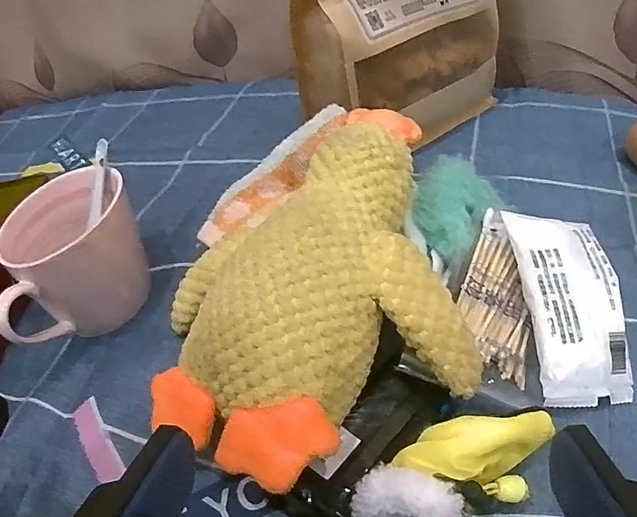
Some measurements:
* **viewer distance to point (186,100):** 0.54 metres
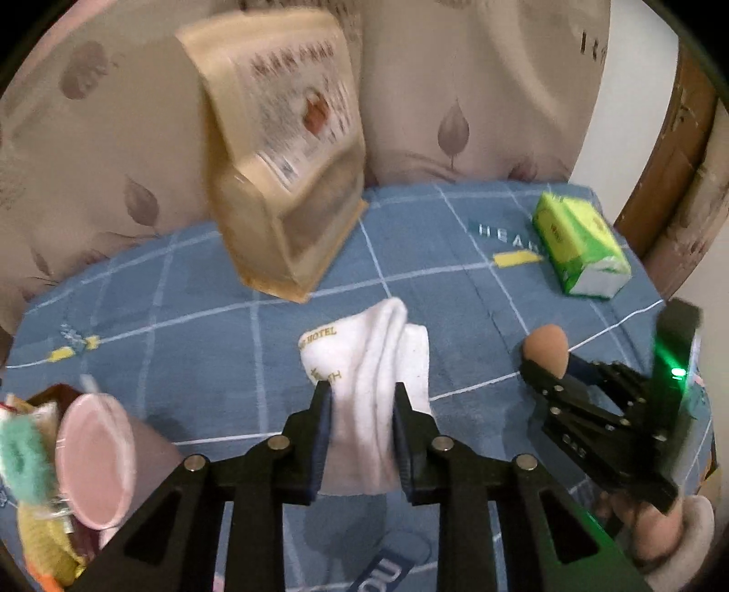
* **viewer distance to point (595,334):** 0.23 metres
